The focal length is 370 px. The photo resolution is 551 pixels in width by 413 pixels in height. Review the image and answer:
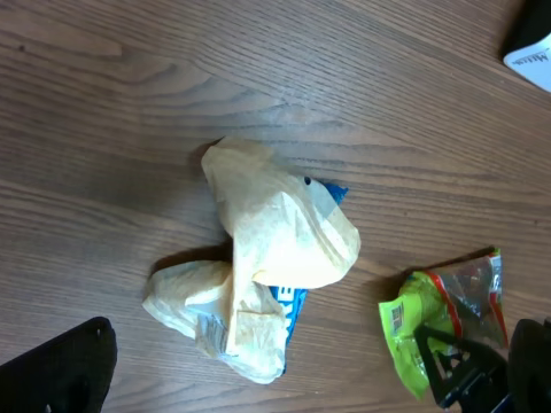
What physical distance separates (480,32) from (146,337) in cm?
42.1

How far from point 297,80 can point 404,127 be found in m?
0.11

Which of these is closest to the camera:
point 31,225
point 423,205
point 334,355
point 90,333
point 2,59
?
point 90,333

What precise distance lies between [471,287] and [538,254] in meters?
0.11

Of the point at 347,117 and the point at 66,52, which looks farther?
the point at 347,117

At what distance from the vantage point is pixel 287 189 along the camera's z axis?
0.911 ft

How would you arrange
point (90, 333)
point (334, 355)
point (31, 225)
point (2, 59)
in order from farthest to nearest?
1. point (334, 355)
2. point (31, 225)
3. point (2, 59)
4. point (90, 333)

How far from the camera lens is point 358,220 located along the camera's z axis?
36.1 centimetres

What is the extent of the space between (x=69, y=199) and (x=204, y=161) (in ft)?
0.37

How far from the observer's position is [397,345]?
36.9 cm

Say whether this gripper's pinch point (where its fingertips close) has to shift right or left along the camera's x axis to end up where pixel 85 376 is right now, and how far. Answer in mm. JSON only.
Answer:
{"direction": "left", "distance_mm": 49}

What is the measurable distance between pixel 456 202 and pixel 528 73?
0.464 ft

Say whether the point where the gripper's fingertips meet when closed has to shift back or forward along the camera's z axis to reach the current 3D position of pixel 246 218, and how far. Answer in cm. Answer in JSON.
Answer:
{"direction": "forward", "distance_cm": 17.1}

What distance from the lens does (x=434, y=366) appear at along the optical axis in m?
0.32

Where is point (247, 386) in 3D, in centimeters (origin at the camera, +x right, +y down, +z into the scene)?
(-2.8, 18.5, 38.6)

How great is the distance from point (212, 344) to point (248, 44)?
0.24m

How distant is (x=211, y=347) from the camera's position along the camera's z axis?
0.997ft

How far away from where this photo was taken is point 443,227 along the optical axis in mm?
381

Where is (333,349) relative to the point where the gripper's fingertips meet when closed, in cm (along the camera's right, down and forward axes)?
(5.6, 11.9, 30.0)

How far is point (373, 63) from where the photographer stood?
32.4cm

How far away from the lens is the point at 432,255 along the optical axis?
0.39 m

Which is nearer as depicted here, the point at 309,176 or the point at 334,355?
the point at 309,176

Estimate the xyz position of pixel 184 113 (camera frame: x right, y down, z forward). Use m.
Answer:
(-0.073, -0.075, 0.308)

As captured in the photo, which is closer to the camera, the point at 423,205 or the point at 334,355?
the point at 423,205

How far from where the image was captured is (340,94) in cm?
32.6

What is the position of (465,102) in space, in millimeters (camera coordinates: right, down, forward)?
(186, -102, 350)

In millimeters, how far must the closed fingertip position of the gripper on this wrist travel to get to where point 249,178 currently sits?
194
